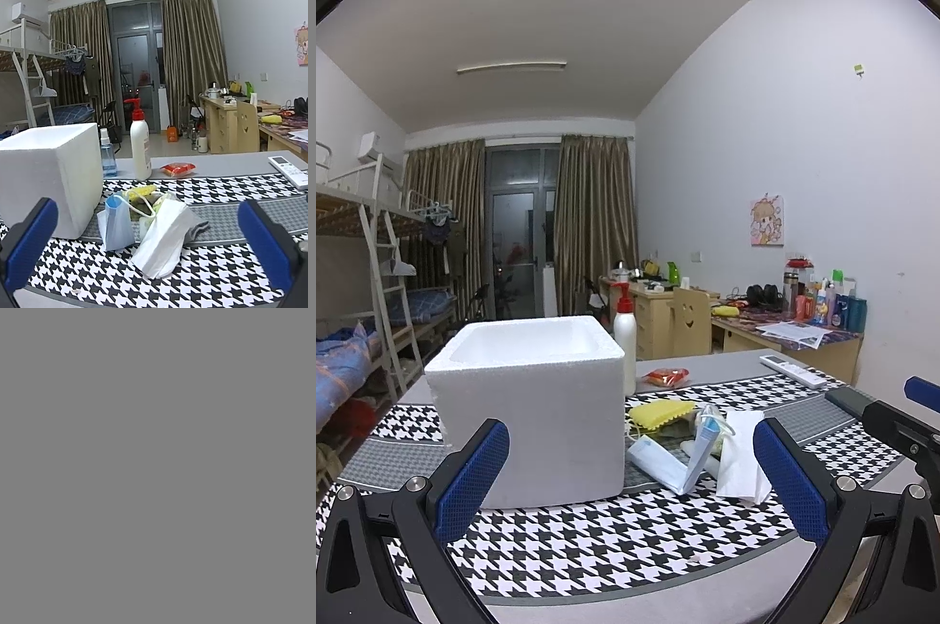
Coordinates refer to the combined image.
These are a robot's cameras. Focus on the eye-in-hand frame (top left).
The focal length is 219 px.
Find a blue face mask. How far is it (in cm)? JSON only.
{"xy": [117, 225], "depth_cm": 26.7}
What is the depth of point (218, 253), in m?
0.265
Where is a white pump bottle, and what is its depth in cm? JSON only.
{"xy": [140, 144], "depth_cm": 50.6}
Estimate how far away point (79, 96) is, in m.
4.003
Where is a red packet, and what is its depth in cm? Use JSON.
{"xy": [178, 169], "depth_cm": 52.6}
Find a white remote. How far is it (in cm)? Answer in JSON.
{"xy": [291, 172], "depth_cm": 43.7}
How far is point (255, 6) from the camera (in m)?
1.888
